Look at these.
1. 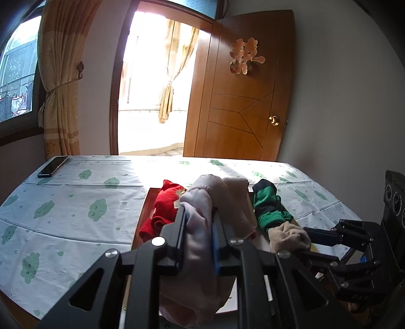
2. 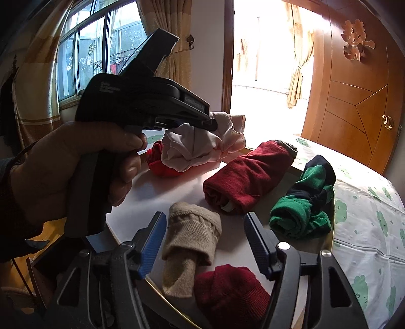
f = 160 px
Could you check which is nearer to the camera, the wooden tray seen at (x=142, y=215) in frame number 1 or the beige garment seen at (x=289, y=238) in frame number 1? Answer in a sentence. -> Between the wooden tray seen at (x=142, y=215) in frame number 1 and the beige garment seen at (x=289, y=238) in frame number 1, the one closer to the camera is the beige garment.
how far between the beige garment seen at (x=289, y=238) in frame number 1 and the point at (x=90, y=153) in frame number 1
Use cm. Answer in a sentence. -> Measured in 3D, the distance from the beige garment seen at (x=289, y=238) in frame number 1 to the point at (x=90, y=153) in frame number 1 is 119.5 cm.
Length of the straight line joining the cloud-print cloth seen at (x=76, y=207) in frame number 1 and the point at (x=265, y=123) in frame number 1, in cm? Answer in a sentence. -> From the cloud-print cloth seen at (x=76, y=207) in frame number 1 to the point at (x=265, y=123) in frame number 1 it is 110.0 cm.
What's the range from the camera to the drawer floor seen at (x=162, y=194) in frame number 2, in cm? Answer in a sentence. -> By my estimate, the drawer floor seen at (x=162, y=194) in frame number 2 is 20.8 cm from the camera.
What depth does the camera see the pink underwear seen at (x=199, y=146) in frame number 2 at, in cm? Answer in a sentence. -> The estimated depth of the pink underwear seen at (x=199, y=146) in frame number 2 from the camera is 18.2 cm.
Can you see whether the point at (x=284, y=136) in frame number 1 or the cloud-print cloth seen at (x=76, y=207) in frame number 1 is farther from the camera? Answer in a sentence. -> When the point at (x=284, y=136) in frame number 1 and the cloud-print cloth seen at (x=76, y=207) in frame number 1 are compared by camera distance, the farther is the point at (x=284, y=136) in frame number 1.
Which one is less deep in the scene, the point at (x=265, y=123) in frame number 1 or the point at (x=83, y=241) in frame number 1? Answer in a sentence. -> Of the point at (x=265, y=123) in frame number 1 and the point at (x=83, y=241) in frame number 1, the camera is closer to the point at (x=83, y=241) in frame number 1.
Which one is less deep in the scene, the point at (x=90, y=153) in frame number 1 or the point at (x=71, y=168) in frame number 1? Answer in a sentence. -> Checking the point at (x=90, y=153) in frame number 1 against the point at (x=71, y=168) in frame number 1, the one with less depth is the point at (x=71, y=168) in frame number 1.
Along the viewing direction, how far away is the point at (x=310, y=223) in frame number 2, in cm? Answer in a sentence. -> The distance between the lens and the point at (x=310, y=223) in frame number 2 is 12.2 cm.
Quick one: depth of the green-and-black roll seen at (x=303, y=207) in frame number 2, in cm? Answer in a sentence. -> Along the camera's viewing axis, the green-and-black roll seen at (x=303, y=207) in frame number 2 is 12.6 cm out.
